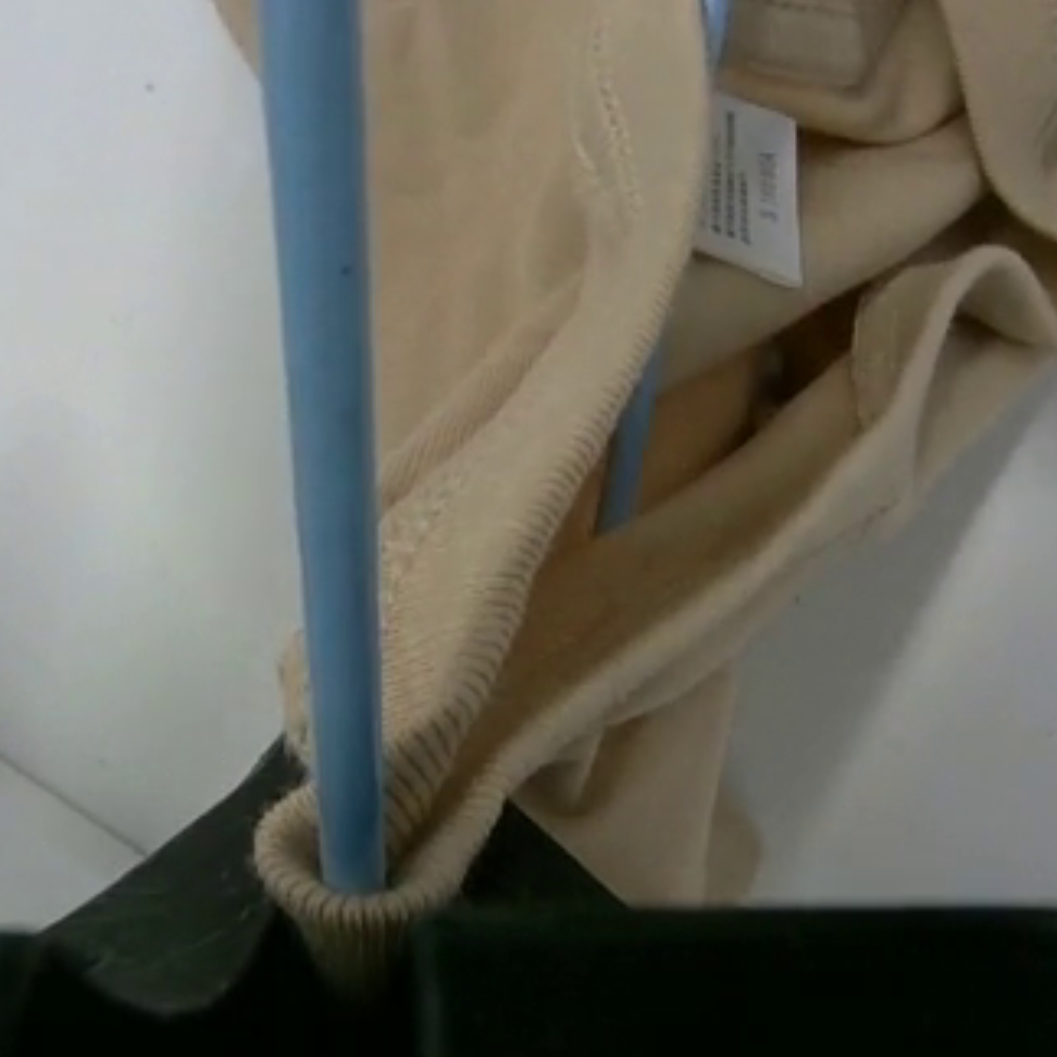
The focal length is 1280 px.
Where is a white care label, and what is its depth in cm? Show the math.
Location: (748, 226)
Endpoints: (748, 106), (748, 269)
Size in the image = 269 - 106 = 163 px
Real size ~ 2.3 cm
Distance from the camera = focal length * real size / size in the image = 1280 * 2.3 / 163 = 18.1 cm
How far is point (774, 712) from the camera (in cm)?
28.0
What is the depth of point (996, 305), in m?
0.19
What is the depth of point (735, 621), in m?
0.15
